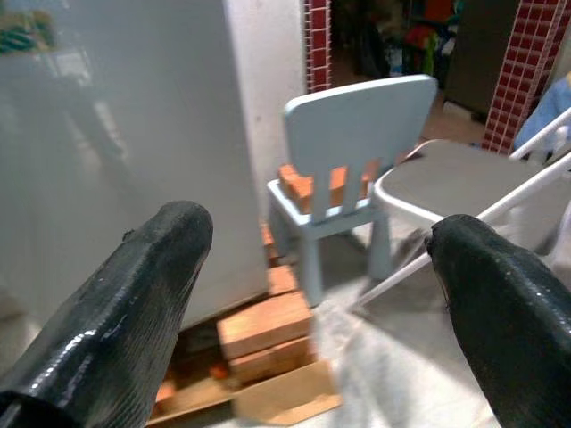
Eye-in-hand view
- Range to pixel 165,252?
- 0.075m.
- Quick one: pixel 326,67 or pixel 491,165, which is farther out from the camera?
- Pixel 326,67.
- Which of these is closer to the viewer: pixel 197,221 or pixel 50,13?
- Pixel 197,221.
- If you measured straight from pixel 491,165 to pixel 50,13 with a ruler, what would you get?
- 0.908m.
- How far away from the viewer does pixel 546,134 sit?
- 0.842m.
